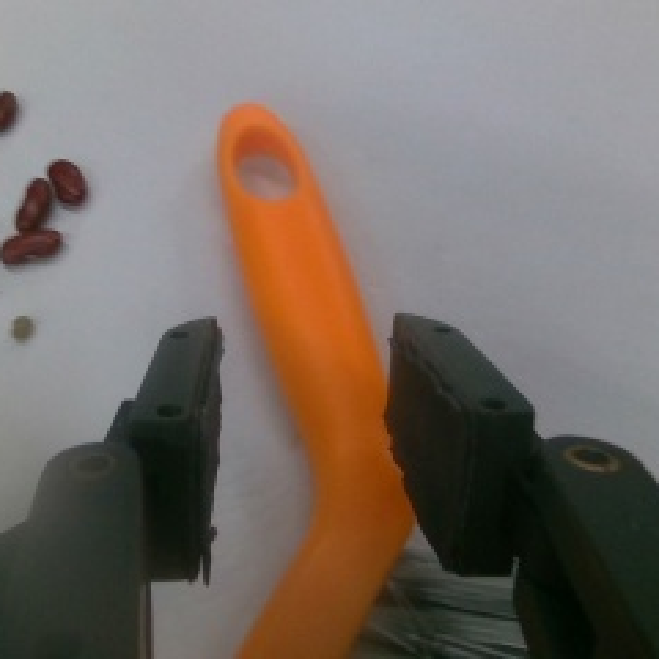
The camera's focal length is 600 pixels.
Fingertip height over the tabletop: 0.026 meters.
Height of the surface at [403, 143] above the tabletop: 0.000 meters.
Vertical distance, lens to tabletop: 0.131 meters.
